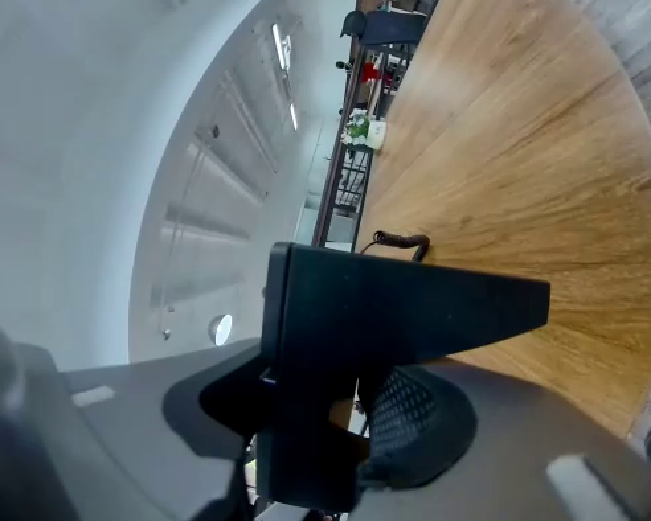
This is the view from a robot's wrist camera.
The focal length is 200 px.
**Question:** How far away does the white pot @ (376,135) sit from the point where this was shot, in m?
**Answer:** 0.77

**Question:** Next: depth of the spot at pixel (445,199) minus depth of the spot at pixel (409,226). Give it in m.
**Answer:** -0.12

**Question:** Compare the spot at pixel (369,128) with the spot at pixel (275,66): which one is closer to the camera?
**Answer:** spot at pixel (369,128)

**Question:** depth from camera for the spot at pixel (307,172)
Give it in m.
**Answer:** 5.59

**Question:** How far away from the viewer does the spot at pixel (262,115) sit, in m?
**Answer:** 4.07

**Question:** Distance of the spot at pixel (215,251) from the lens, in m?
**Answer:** 4.33

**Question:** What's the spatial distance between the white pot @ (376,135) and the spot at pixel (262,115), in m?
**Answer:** 4.80

